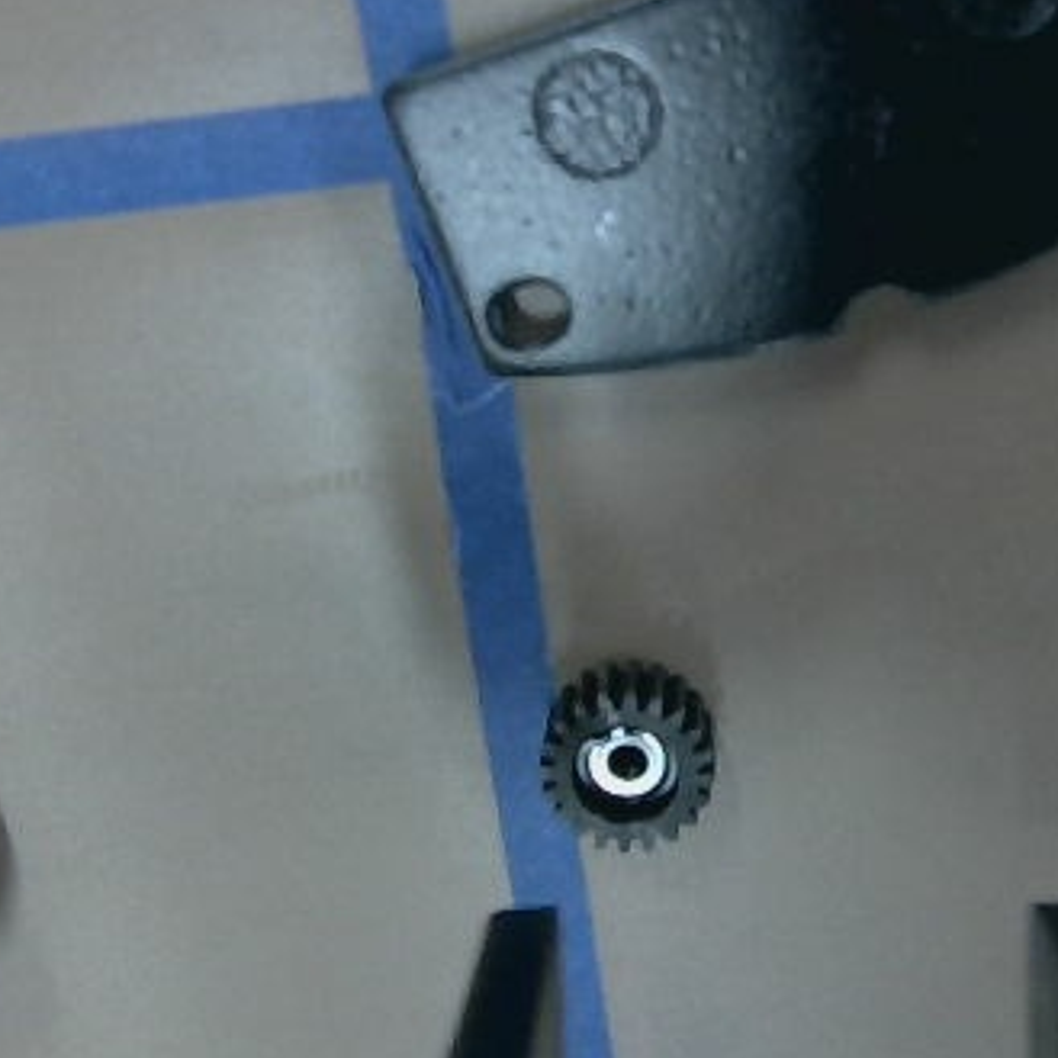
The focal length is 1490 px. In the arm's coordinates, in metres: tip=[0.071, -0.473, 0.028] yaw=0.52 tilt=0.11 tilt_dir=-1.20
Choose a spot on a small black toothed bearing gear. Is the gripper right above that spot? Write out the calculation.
Small black toothed bearing gear: at (628, 754)
Where the gripper would land: (778, 824)
Gap right in the image ≈ -0.019 m
Gap up in the image ≈ 0.013 m
Image right, in the arm's axes = (cos(yaw), sin(yaw)) = (cos(0.52), sin(0.52)) = (0.868, 0.497)
Image up, in the arm's axes = (-sin(yaw), cos(yaw)) = (-0.497, 0.868)
Move = gap right × image right + gap up × image up = -0.019 × (0.868, 0.497) + 0.013 × (-0.497, 0.868) = (-0.023, 0.002) m
Goal = tip + move = (0.071, -0.473) + (-0.023, 0.002) = (0.048, -0.471) m
Length of the move = √((-0.023)² + 0.002²) = 0.023 m
Lined up (within 0.02 m)? 0.023 ≥ 0.02, so no
